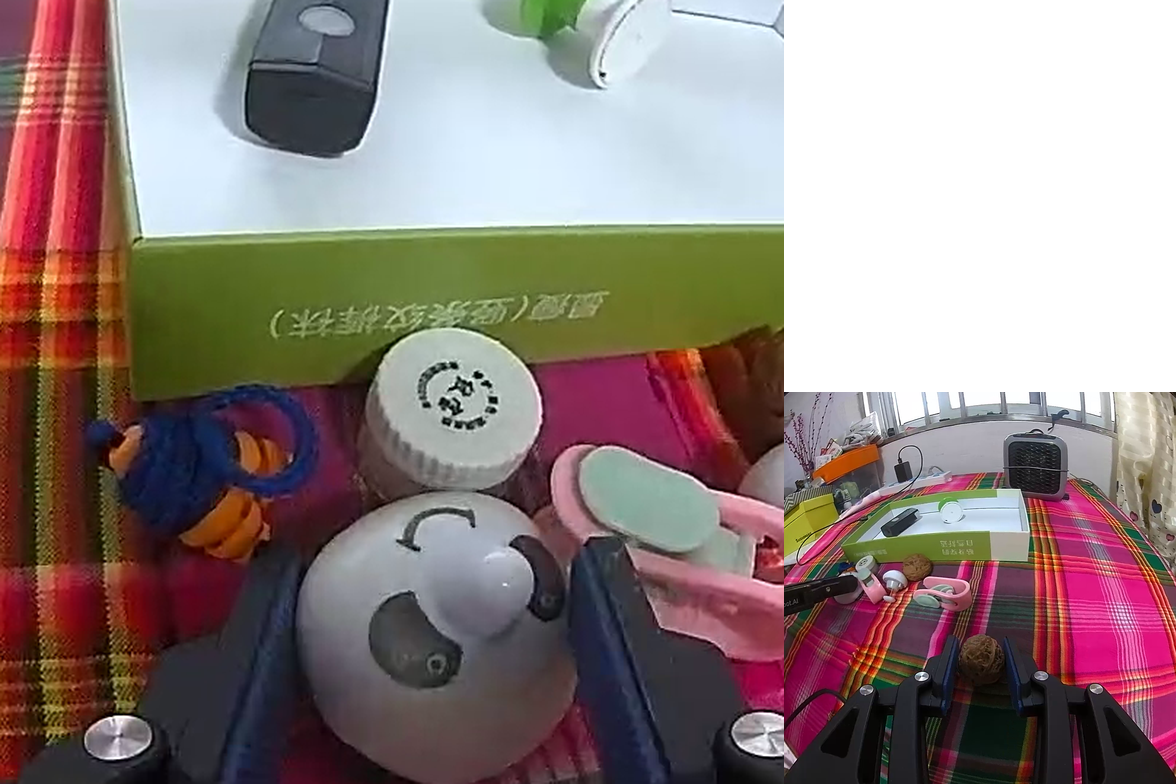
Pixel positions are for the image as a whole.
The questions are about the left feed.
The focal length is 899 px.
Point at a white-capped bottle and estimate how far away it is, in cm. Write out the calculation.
Position in the image: (453, 419)
Edge pixels: (362, 417), (542, 404)
Span in pixels = sqrt((542 - 362)^2 + (417 - 404)^2) = 180 px
Actual span ≈ 2.9 cm
Depth = focal length * actual span / span in pixels = 899 * 2.9 / 180 = 14.5 cm
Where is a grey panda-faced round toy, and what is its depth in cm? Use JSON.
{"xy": [424, 659], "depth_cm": 10.7}
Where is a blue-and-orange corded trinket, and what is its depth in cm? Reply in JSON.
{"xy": [213, 470], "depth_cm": 12.1}
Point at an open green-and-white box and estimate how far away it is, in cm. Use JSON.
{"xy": [556, 280], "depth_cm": 14.8}
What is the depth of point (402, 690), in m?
0.11
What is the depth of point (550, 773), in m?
0.12
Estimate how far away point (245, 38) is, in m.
0.22
